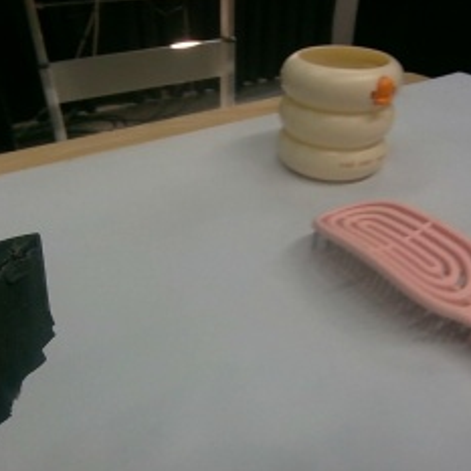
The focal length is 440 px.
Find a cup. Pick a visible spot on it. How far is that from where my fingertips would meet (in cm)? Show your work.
Where the fingertips would meet: at (259, 266), depth ≈ 11.4 cm
Cup: at (342, 79), depth ≈ 34.4 cm
Ahead = object depth - fingertip depth = 34.4 - 11.4 = 23.0 cm
Right of the fingertips ≈ 8.5 cm
Down from the fingertips ≈ -13.1 cm
Total distance = sqrt(ahead^2 + right^2 + down^2) = sqrt(23.0^2 + 8.5^2 + (-13.1)^2) = 27.8 cm
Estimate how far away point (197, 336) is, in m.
0.254
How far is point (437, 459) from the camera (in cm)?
19.6
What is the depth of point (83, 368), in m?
0.237
